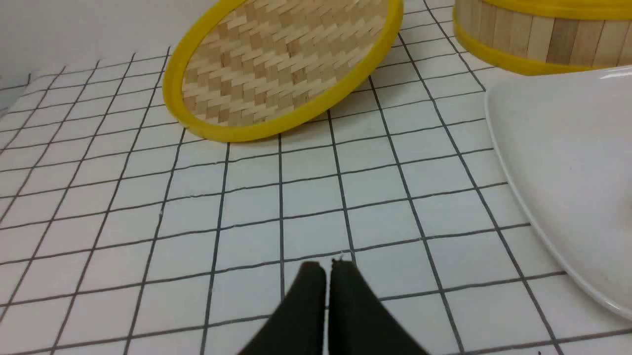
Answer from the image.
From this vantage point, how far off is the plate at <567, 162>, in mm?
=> 313 mm
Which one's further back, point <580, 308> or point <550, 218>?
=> point <550, 218>
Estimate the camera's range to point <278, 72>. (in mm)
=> 458 mm
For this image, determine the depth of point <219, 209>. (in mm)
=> 344 mm
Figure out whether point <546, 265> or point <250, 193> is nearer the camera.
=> point <546, 265>
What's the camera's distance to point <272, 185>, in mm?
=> 355 mm
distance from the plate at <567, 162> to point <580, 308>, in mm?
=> 113 mm
